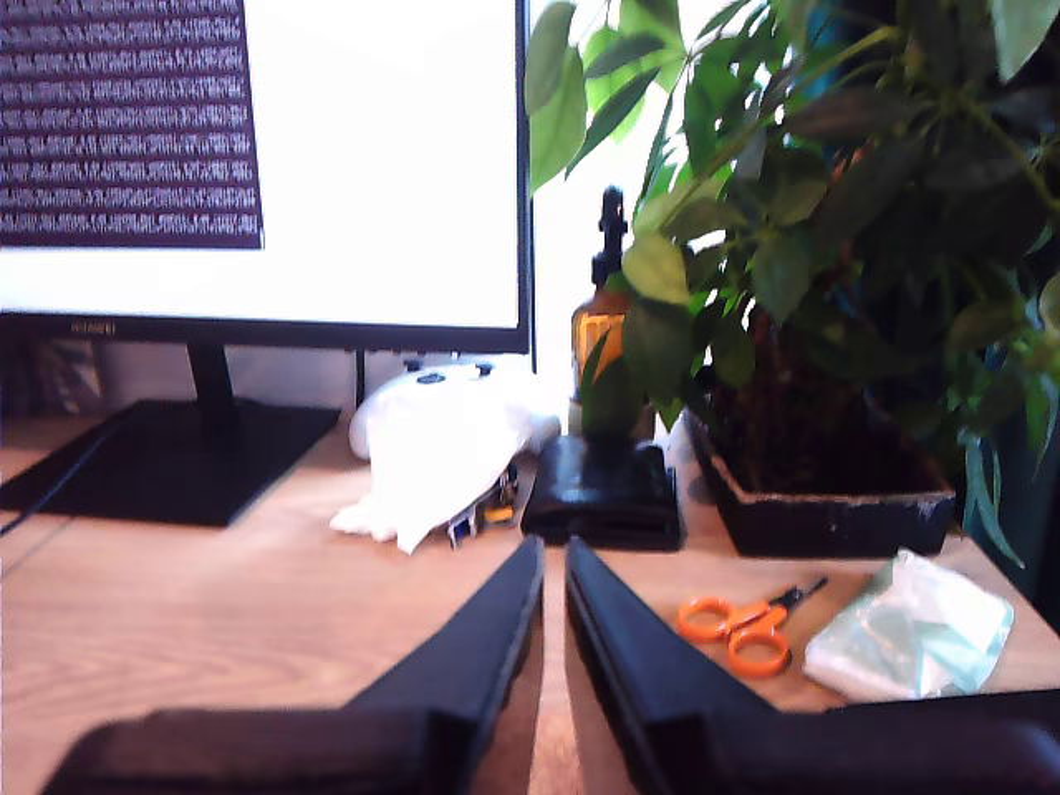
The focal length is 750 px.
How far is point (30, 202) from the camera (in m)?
0.462
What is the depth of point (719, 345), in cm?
42.2
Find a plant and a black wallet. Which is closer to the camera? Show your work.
Plant: at (848, 211), depth ≈ 34.8 cm
Black wallet: at (605, 492), depth ≈ 45.5 cm
Compare the depths: 34.8 < 45.5
Answer: plant
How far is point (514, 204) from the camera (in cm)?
41.5
